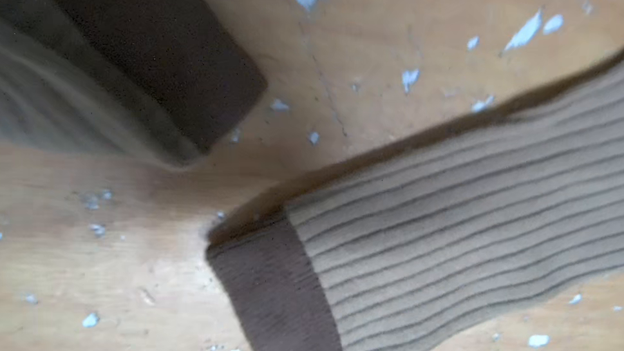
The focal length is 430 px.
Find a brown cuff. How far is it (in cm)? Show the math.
Location: (261, 265)
Edge pixels: (243, 328), (323, 291)
Size in pixels = sqrt((323 - 243)**2 + (328 - 291)**2) = 88 px
Physical size ~ 3.0 cm
Depth = focal length * physical size / size in pixels = 430 * 3.0 / 88 = 14.7 cm
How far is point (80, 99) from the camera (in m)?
0.111
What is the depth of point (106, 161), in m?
0.130
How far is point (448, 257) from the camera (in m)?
0.157
